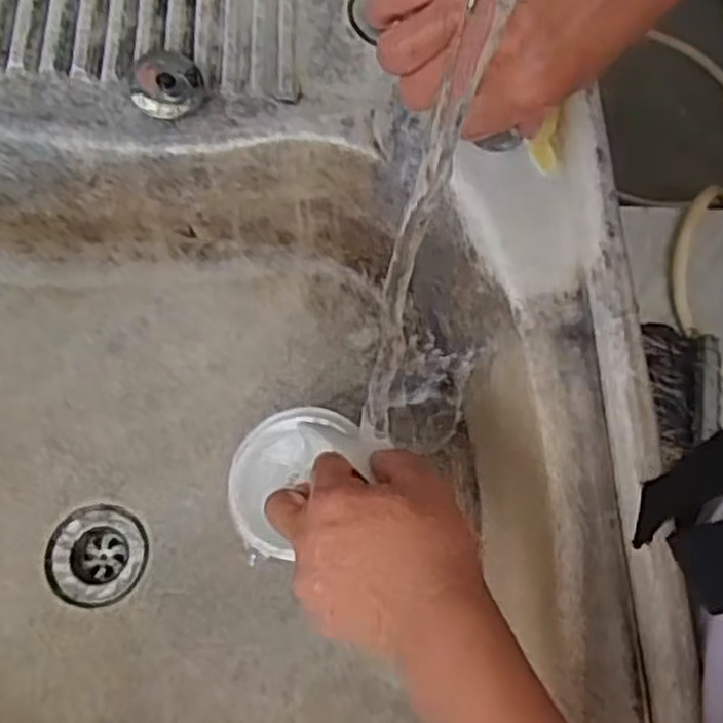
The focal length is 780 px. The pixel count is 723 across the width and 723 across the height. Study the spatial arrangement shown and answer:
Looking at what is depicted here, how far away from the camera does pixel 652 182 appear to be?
1.718m

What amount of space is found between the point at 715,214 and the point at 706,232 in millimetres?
39

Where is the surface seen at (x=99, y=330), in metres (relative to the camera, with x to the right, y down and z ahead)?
(-0.200, -0.024, 0.602)

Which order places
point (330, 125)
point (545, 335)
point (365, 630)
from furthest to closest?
point (330, 125) → point (545, 335) → point (365, 630)

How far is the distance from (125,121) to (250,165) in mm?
85

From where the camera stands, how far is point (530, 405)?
0.398 meters

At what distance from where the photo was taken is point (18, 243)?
1.934 ft

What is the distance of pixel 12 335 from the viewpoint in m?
0.600

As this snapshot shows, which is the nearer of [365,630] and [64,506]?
[365,630]

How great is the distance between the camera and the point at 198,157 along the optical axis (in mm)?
502

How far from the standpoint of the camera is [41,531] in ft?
1.845

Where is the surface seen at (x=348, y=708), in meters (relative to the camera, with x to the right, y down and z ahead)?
(-0.008, 0.217, 0.497)

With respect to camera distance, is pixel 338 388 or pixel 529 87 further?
pixel 338 388

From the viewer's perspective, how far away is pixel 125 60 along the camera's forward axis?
52.5 centimetres

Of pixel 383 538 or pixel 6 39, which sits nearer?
pixel 383 538

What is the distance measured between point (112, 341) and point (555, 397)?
0.359 meters

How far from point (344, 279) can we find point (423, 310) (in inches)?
2.77

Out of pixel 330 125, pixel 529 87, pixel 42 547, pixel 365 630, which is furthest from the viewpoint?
pixel 42 547

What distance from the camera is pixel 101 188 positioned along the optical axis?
52.9 cm

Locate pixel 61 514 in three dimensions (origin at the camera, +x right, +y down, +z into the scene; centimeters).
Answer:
(-21.5, 10.9, 56.7)

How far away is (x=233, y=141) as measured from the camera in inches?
19.48

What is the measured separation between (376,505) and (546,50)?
19.9 cm

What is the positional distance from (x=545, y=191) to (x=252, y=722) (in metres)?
0.373
